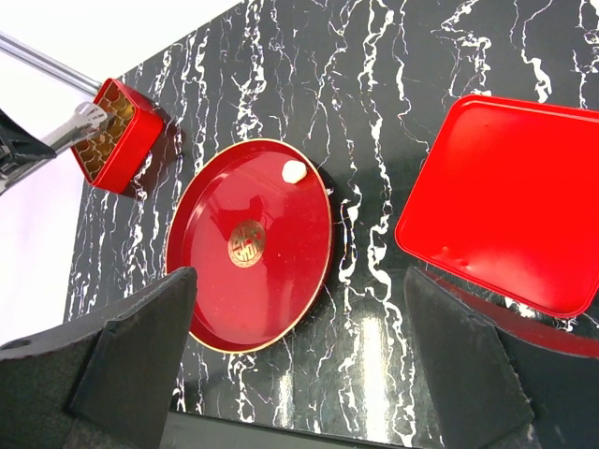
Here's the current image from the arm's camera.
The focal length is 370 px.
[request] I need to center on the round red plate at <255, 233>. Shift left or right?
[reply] Left.
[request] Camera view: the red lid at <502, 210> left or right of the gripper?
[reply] Right.
